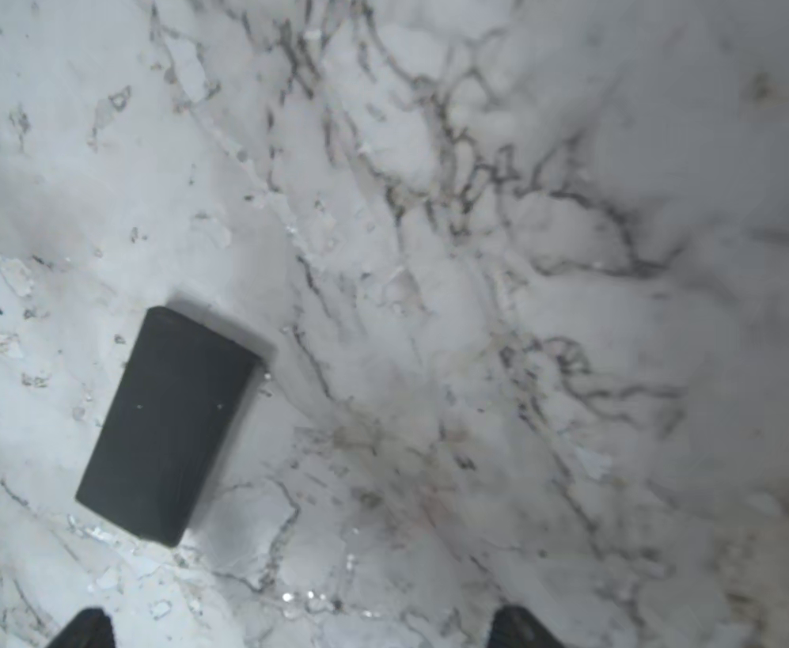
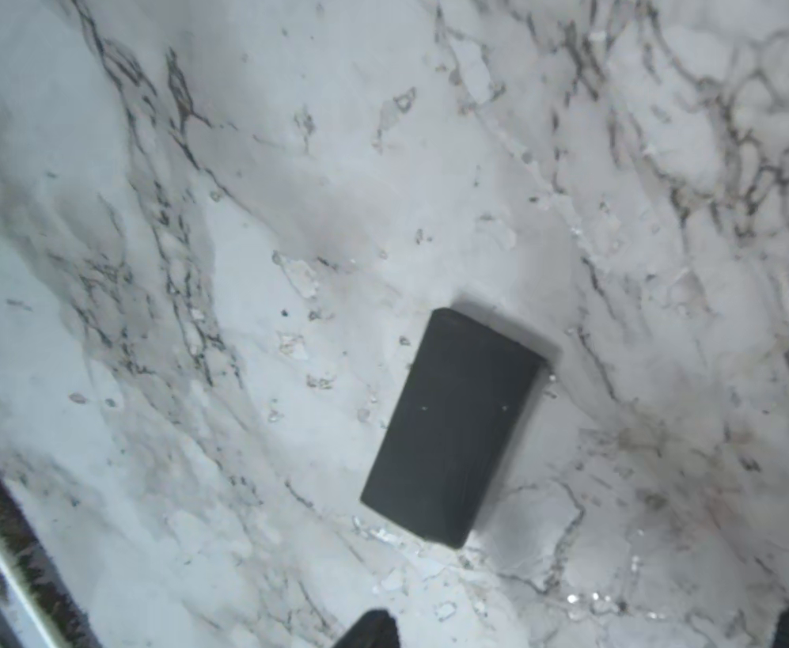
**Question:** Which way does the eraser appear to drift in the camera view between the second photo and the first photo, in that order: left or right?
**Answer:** left

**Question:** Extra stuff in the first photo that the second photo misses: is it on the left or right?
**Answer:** right

